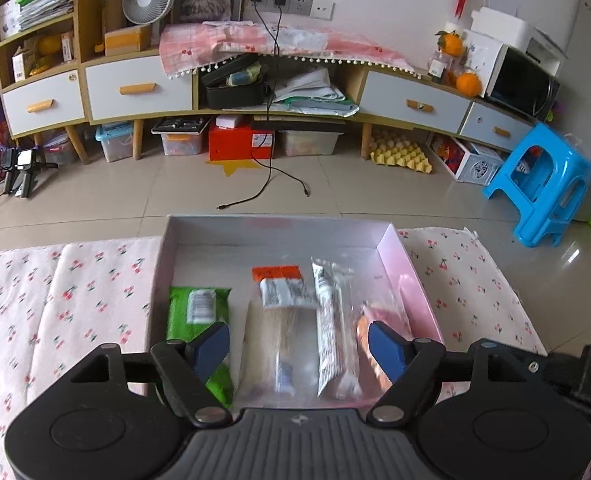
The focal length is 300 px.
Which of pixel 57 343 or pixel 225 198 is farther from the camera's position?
pixel 225 198

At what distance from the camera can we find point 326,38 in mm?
817

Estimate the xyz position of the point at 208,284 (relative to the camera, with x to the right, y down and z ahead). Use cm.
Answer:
(-8.6, 4.3, 28.8)

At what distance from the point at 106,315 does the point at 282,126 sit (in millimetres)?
867

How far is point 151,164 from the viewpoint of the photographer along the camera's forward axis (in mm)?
959

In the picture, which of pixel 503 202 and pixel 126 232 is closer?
pixel 126 232

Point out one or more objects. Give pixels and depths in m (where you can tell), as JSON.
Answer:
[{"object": "blue plastic stool", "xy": [544, 184]}, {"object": "microwave", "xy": [520, 83], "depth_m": 0.851}, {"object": "long white printed packet", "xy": [334, 325], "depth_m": 0.245}, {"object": "long low cabinet", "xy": [140, 91], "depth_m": 0.764}, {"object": "cherry-print cloth", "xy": [79, 289], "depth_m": 0.256}, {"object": "green packet", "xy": [200, 309], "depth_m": 0.219}]

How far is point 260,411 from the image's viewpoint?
5.9 centimetres

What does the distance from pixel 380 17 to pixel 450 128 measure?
0.54 meters

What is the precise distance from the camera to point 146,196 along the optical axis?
0.85 meters

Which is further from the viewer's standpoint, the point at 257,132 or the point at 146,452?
the point at 257,132

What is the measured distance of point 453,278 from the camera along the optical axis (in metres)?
0.35

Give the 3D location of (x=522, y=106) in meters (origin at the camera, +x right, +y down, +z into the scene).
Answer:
(0.978, -0.597, 0.934)

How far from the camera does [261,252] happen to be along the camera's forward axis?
32.8cm

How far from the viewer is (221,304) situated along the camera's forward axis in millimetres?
234

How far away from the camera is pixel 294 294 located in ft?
0.87

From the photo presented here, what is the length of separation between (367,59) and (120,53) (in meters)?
0.77

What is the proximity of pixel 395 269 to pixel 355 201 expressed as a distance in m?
0.67
